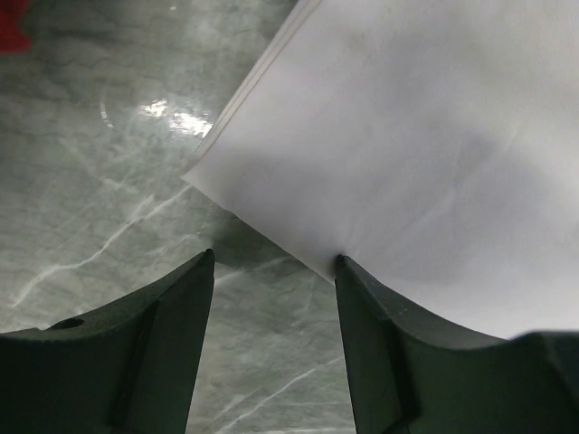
Question: farther from camera: the point at (208, 333) or the point at (269, 223)?
Answer: The point at (208, 333) is deeper.

Question: closer one? the point at (315, 121) / the point at (117, 201)
Answer: The point at (315, 121) is nearer the lens.

Question: From where the camera is, is the point at (398, 361) the more distant one compared to the point at (170, 277)? Reply YES or NO.
Answer: NO

Question: How far does the camera sit from the point at (557, 236)? No need to be exact.
Answer: Around 14 cm.

Question: How long would a straight line from the point at (269, 223) to the point at (398, 361) be? No need to be exact.
Answer: approx 9 cm

